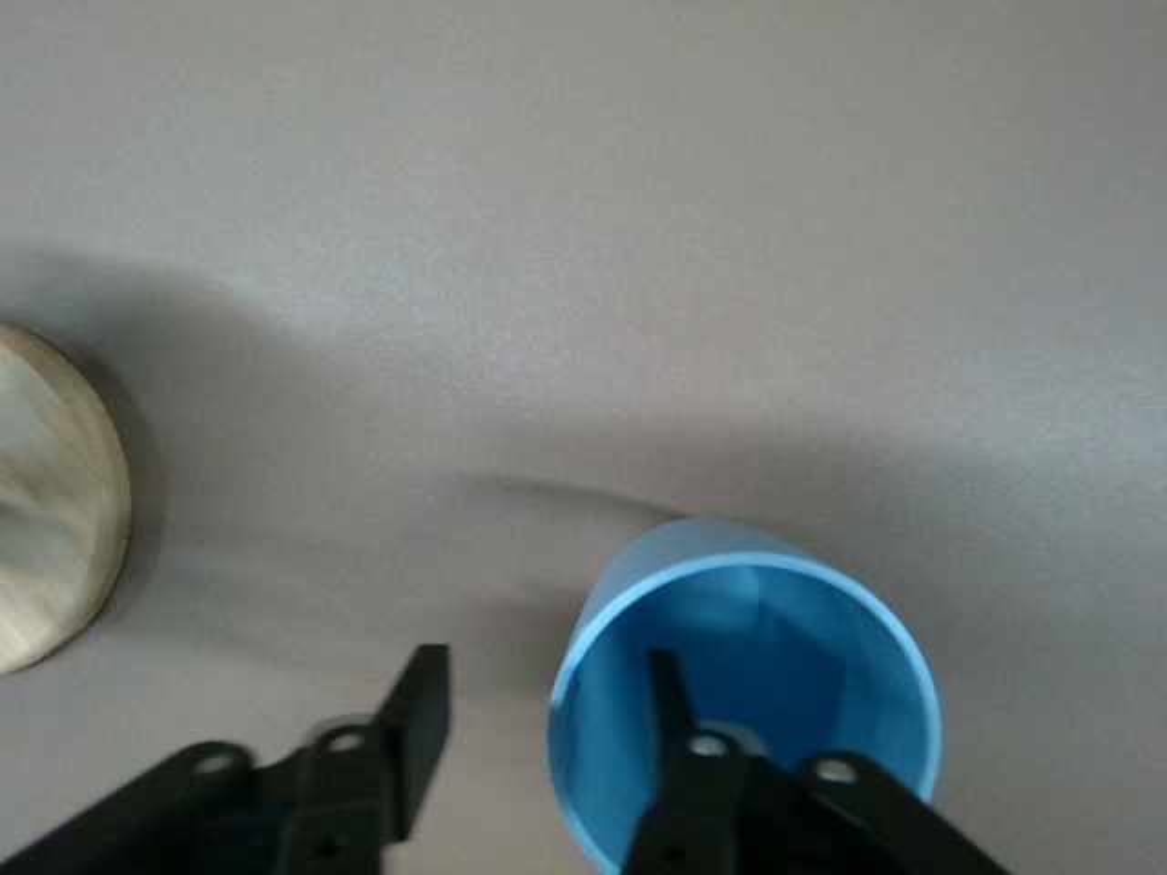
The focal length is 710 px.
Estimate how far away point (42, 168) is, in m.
0.244
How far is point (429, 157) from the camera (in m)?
0.238
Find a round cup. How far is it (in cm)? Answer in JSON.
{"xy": [792, 655], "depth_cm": 21.5}
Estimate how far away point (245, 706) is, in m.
0.256
